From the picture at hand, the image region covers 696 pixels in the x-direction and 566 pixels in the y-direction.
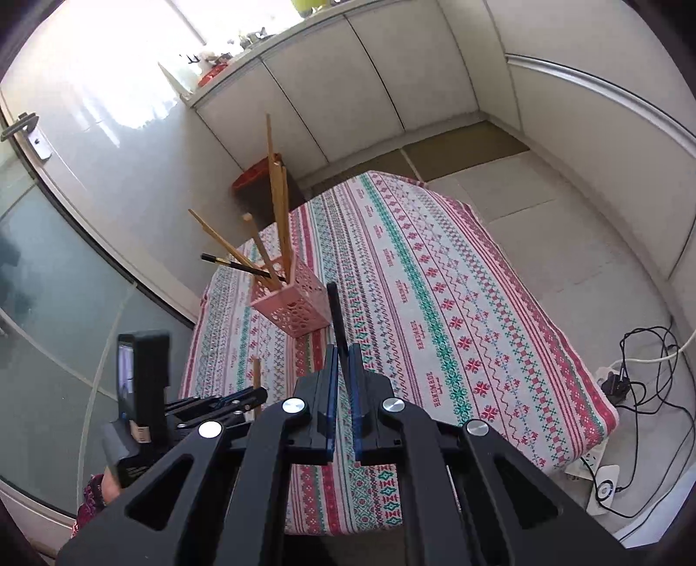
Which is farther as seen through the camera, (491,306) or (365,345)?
(365,345)

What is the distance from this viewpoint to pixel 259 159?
1.184m

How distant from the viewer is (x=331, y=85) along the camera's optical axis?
92.2 centimetres

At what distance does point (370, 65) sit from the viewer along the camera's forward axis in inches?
33.44

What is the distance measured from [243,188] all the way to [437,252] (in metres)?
0.919

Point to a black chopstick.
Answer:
(335,316)

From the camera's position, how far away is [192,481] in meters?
0.044

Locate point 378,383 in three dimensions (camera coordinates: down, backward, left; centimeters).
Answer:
(3.5, -9.3, -1.3)

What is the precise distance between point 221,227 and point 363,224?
72.3 cm

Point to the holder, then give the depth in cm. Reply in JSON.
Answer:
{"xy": [289, 305], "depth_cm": 34.8}

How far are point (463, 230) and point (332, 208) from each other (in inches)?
11.78

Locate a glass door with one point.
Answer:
(65,283)

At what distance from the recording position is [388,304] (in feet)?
1.188

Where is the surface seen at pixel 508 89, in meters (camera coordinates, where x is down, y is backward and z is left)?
(-0.709, -0.618, -0.588)

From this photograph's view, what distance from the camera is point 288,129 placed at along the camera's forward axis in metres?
1.076

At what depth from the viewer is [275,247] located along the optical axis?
1.952ft

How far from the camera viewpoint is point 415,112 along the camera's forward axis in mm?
1024

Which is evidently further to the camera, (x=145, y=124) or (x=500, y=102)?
(x=500, y=102)

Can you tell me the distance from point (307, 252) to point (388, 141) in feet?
3.074

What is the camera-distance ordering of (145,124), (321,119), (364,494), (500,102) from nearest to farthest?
(364,494)
(145,124)
(500,102)
(321,119)

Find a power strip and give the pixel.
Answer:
(608, 478)
